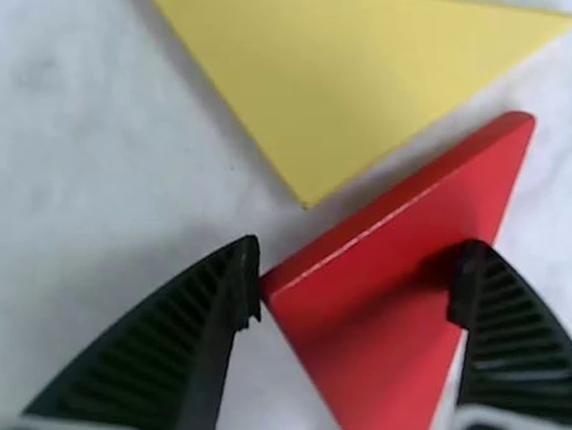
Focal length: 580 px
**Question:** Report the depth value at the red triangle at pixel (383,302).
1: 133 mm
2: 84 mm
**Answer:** 1

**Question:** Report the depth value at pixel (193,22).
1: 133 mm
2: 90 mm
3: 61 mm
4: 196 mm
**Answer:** 1

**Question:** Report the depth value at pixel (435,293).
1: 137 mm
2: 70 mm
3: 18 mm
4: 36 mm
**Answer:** 1

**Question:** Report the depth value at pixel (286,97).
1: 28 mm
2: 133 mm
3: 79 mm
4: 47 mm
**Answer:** 2

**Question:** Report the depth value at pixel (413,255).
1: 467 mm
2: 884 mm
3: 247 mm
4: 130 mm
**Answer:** 4

